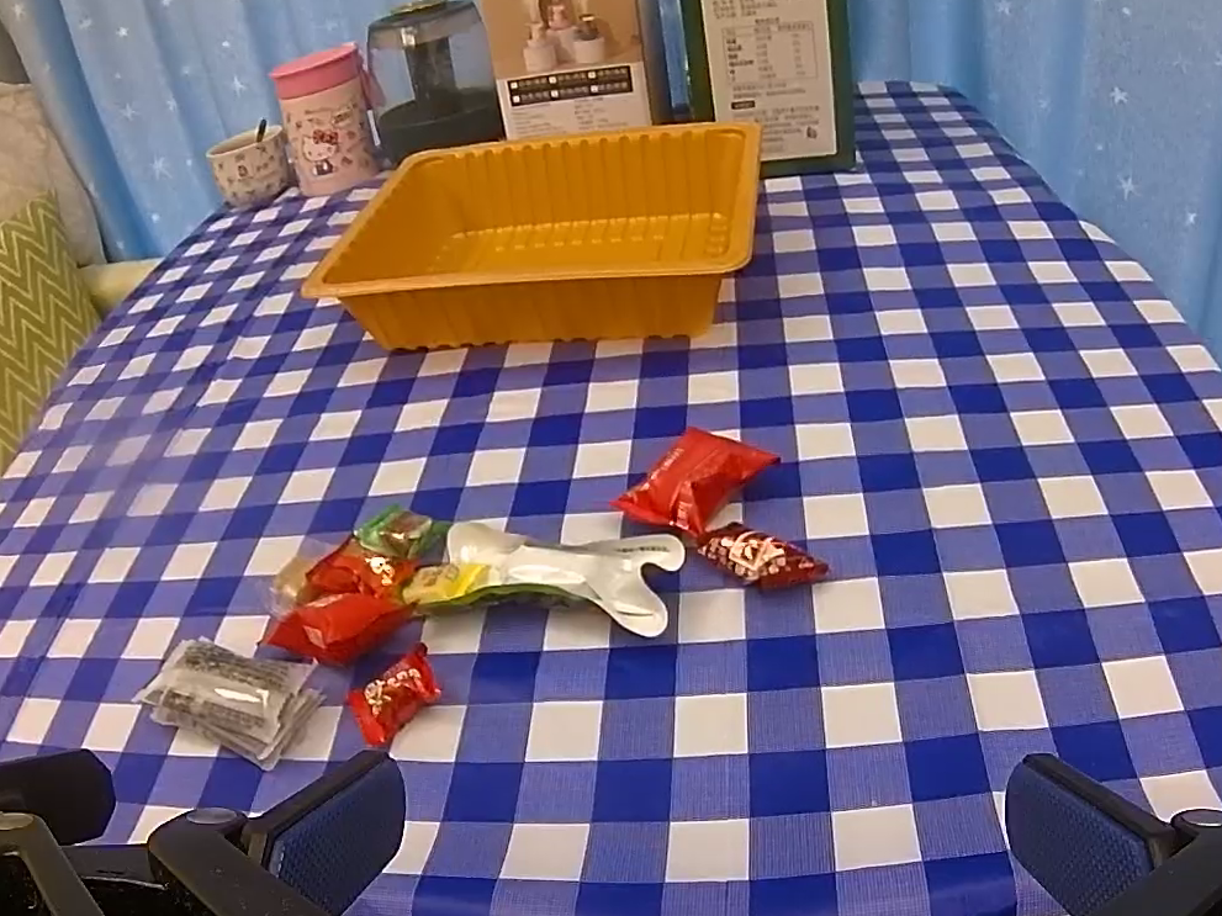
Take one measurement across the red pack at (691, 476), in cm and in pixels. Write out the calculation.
Real span ≈ 3.4 cm
Edge pixels: (667, 452), (721, 506)
Span in pixels = √((721 - 667)² + (506 - 452)²) = 76 px
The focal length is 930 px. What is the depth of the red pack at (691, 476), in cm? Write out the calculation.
Distance from the camera = focal length × real span / span in pixels = 930 × 3.4 / 76 = 41.6 cm
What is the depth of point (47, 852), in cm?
6.8
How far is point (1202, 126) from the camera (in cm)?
83.8
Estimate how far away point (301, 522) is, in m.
0.449
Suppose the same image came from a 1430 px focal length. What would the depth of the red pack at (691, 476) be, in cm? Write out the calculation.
Distance from the camera = focal length × real span / span in pixels = 1430 × 3.4 / 76 = 64.0 cm
